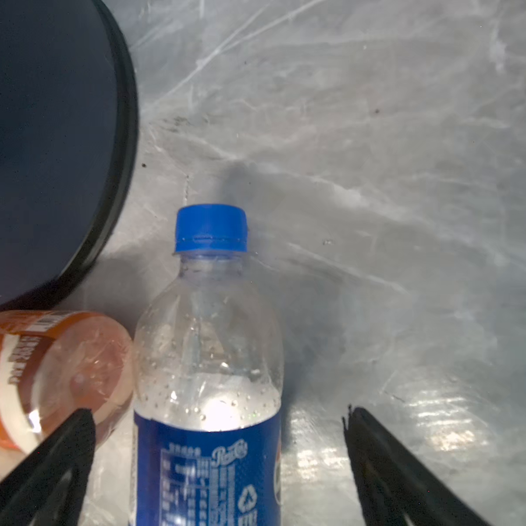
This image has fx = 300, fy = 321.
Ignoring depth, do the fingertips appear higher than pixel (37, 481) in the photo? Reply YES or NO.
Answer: YES
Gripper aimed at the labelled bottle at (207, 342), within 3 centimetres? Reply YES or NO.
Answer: YES
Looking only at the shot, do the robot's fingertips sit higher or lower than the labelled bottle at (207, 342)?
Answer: lower
